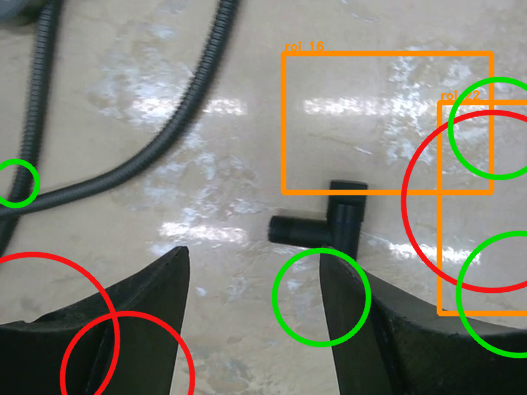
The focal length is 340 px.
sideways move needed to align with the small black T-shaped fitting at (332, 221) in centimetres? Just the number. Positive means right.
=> 5.2
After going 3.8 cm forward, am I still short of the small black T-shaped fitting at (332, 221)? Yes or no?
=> yes
